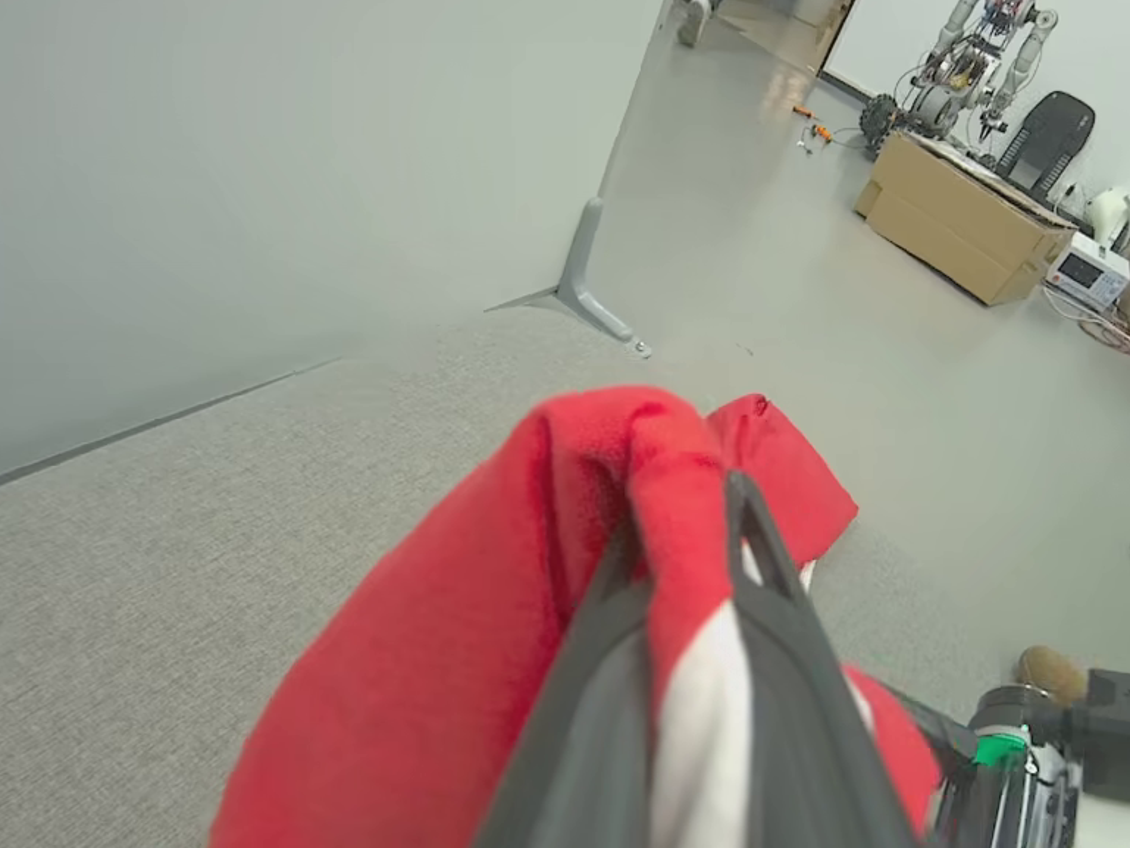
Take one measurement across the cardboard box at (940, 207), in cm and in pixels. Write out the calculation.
Real size ≈ 74.3 cm
Opposite edges: (876, 166), (1043, 273)
Apparent size = √((1043 - 876)² + (273 - 166)²) = 198 px
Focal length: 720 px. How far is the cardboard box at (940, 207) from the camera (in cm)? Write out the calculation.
Distance = focal length × real size / apparent size = 720 × 74.3 / 198 = 270.2 cm
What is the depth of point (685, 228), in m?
2.082
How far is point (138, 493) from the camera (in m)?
0.352
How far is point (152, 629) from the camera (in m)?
0.298
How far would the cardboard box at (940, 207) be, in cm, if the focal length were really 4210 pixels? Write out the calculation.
Distance = focal length × real size / apparent size = 4210 × 74.3 / 198 = 1579.8 cm
